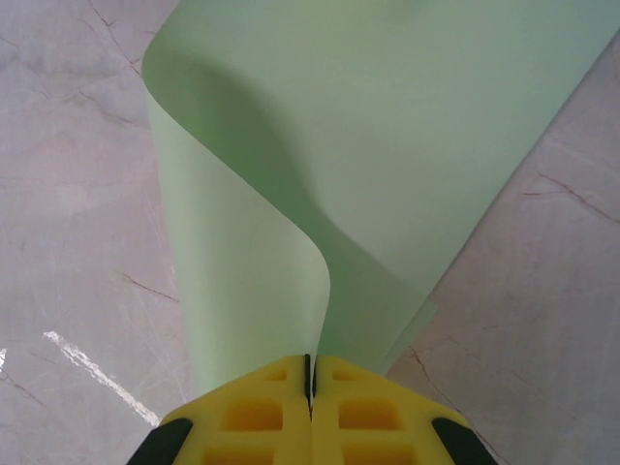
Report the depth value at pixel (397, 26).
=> 8.8 cm
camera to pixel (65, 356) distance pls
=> 13.1 cm
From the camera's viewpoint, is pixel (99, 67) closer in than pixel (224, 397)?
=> No
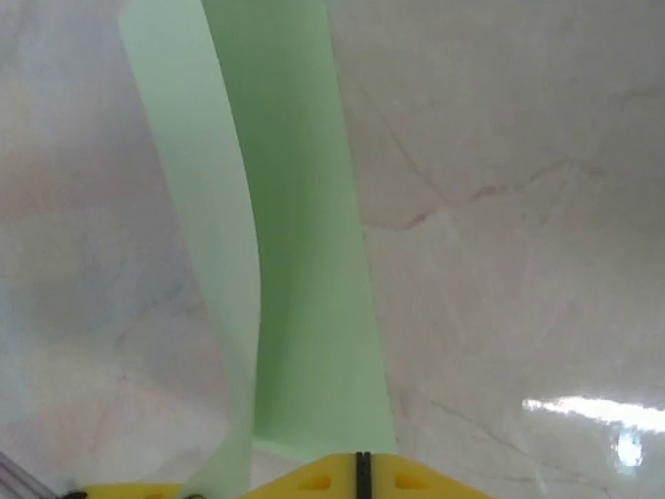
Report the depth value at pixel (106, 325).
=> 33.5 cm
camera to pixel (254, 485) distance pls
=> 25.7 cm
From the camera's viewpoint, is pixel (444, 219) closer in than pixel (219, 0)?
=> Yes
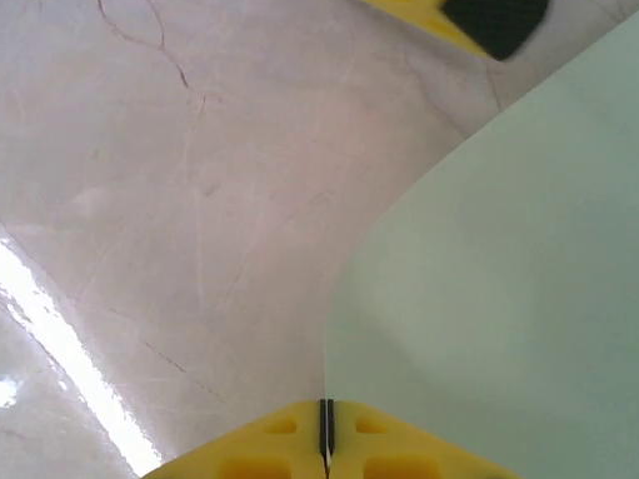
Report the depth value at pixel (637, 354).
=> 11.7 cm
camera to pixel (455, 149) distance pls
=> 12.2 cm
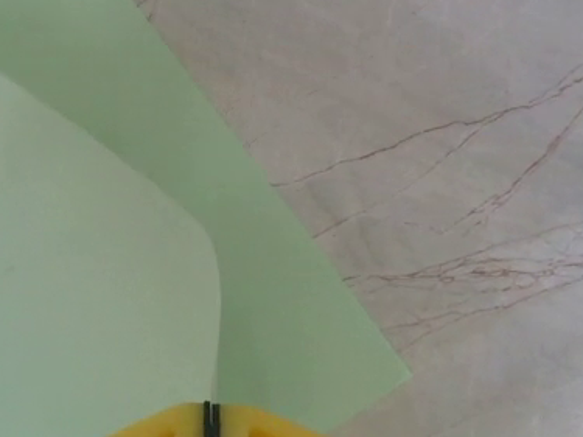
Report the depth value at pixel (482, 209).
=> 12.3 cm
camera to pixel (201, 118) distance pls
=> 13.3 cm
